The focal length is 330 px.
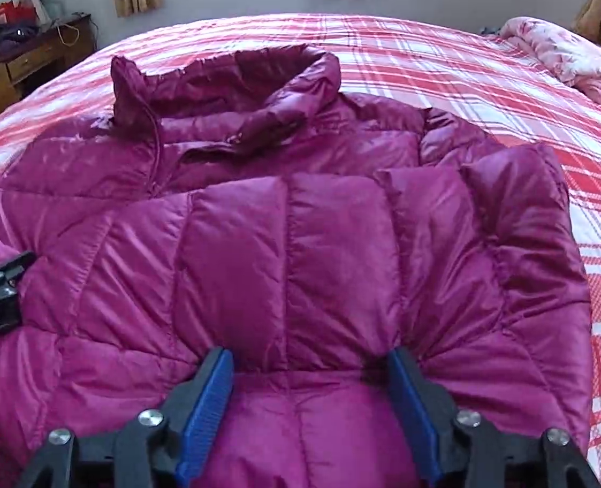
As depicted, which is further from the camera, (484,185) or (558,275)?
(484,185)

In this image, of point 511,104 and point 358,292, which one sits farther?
point 511,104

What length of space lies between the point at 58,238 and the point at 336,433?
0.172 m

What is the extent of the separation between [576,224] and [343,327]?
0.195m

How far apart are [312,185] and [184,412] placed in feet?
0.355

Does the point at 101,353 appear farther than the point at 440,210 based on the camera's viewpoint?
No

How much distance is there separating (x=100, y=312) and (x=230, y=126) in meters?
0.161

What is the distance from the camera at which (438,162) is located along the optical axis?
0.548 ft

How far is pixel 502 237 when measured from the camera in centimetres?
11.9

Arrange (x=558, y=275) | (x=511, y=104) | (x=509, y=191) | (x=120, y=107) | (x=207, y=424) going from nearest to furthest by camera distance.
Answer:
(x=207, y=424) → (x=558, y=275) → (x=509, y=191) → (x=120, y=107) → (x=511, y=104)

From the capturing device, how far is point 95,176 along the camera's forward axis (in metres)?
0.188

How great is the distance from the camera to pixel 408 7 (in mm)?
1406

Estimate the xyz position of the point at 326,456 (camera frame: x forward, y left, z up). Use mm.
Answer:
(81, -8, -62)

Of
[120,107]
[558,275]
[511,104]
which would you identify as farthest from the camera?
[511,104]

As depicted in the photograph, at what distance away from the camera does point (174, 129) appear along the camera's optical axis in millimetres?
226

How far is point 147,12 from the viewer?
1.549 meters

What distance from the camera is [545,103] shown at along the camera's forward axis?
35.5 centimetres

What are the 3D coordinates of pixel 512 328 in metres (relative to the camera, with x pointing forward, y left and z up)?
(0.099, -0.078, -0.030)

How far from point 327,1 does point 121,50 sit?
1278mm

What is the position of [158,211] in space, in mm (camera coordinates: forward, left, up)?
(146, 68, 16)

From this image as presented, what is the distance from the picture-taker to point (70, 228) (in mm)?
152

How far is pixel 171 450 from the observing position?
0.061 meters

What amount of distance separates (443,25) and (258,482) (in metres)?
2.061
